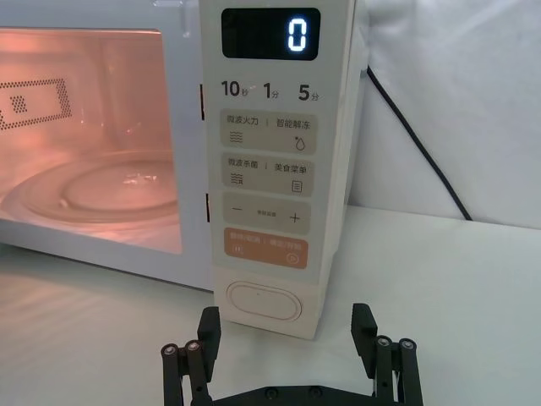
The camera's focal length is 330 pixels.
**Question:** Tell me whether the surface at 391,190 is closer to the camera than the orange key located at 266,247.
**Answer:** no

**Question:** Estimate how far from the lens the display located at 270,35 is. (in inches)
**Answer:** 7 inches

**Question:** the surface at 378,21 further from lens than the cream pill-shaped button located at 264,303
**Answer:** yes

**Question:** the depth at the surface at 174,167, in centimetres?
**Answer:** 22 centimetres

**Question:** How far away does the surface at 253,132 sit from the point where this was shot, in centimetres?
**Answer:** 20 centimetres

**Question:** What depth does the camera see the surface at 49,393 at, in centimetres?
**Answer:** 22 centimetres

